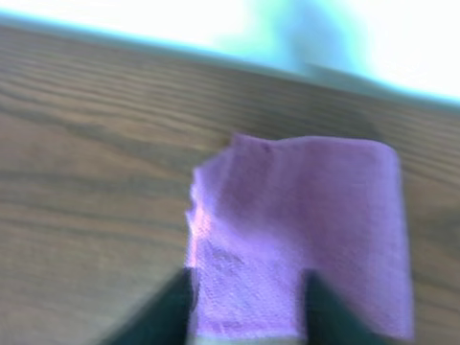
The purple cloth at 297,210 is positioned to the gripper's right.
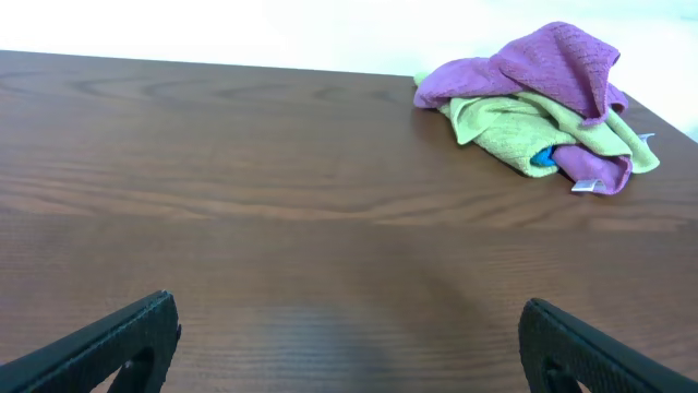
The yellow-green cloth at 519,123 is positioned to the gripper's right.
